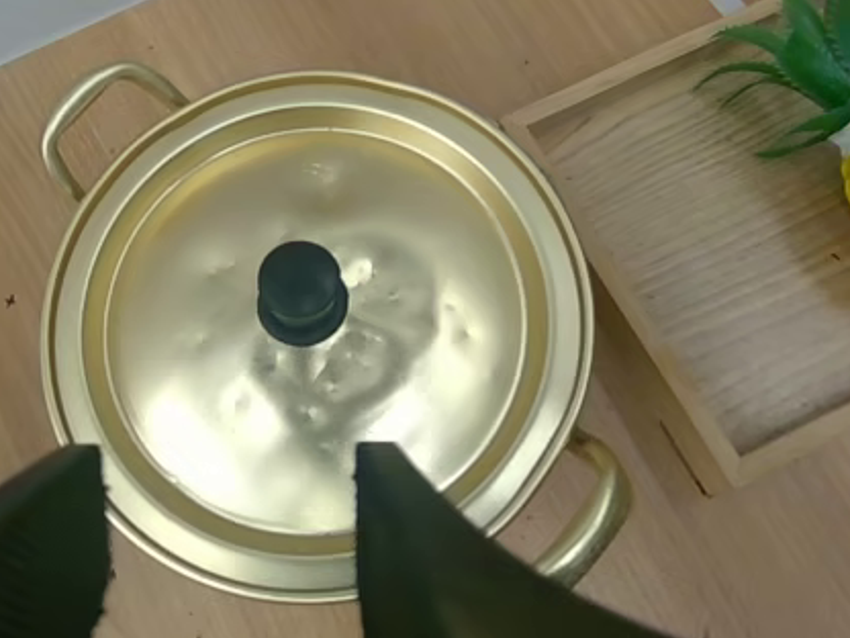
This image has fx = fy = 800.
Prompt: Quick check: is the black knob less than 1.3 cm wide? Answer yes or no.
Response: No

Prompt: The black knob is the destination. Which way should the wooden tray at column 765, row 328 be pushed: left or right?
Response: left

Prompt: The spot occupied by the wooden tray at column 765, row 328 is where the lid at column 325, row 262 needs to end up; what move in the camera's left/right, up/down and forward/back directions gets it there? Answer in centimetres.
Response: right 16.5; down 2.3; forward 7.3

